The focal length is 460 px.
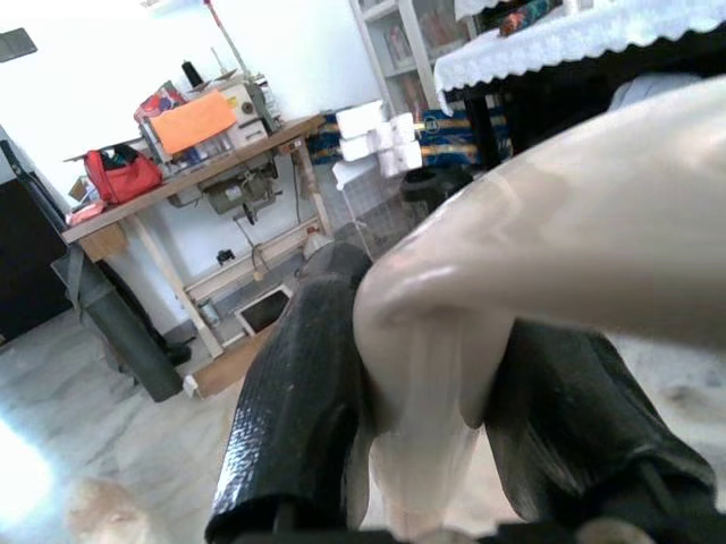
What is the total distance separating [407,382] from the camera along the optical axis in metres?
0.064

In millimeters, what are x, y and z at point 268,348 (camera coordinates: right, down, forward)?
(-14, 12, 65)

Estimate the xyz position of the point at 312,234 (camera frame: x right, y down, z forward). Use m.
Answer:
(-0.224, -0.126, 2.034)

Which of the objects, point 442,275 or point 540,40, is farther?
point 540,40

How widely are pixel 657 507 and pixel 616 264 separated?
36 mm

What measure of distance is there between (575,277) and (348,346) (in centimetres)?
3.3

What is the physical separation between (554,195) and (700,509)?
0.050m

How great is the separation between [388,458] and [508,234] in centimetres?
4.8

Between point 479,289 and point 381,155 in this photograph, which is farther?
point 381,155

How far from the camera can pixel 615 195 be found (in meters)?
0.062

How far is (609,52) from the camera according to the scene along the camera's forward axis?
1.133 meters

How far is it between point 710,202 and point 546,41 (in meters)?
1.404

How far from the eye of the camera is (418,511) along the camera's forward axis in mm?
105

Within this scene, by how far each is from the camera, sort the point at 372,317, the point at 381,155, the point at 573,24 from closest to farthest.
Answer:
the point at 372,317 < the point at 573,24 < the point at 381,155

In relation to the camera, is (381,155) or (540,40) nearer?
(540,40)

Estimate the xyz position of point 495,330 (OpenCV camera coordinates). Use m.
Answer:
(0.018, 0.009, 0.062)

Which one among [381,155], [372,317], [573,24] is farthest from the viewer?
[381,155]

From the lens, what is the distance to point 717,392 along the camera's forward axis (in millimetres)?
949

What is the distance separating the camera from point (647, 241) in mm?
59

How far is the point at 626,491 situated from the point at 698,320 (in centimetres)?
2.8

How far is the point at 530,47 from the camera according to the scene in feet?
4.212

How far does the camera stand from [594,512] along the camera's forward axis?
0.070m

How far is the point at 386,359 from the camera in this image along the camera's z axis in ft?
0.203
